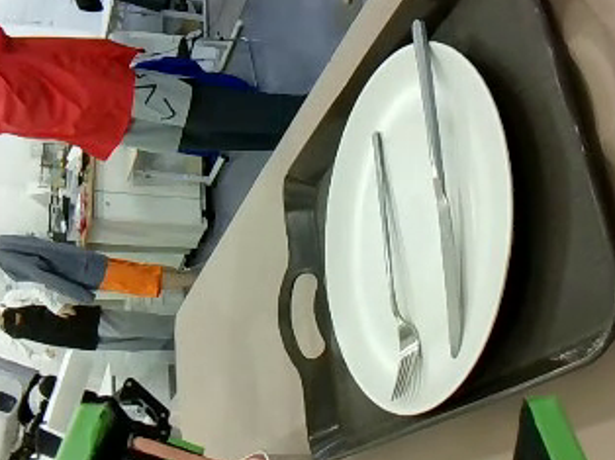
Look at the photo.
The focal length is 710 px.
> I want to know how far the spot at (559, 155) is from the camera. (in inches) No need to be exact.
15 in.
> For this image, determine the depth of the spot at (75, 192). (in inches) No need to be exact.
182 in.
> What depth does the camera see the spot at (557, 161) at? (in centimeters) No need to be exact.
38 cm.
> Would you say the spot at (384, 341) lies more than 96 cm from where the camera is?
Nope.
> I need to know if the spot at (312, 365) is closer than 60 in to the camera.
Yep.
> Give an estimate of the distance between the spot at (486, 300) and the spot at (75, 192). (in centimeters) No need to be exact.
455 cm.
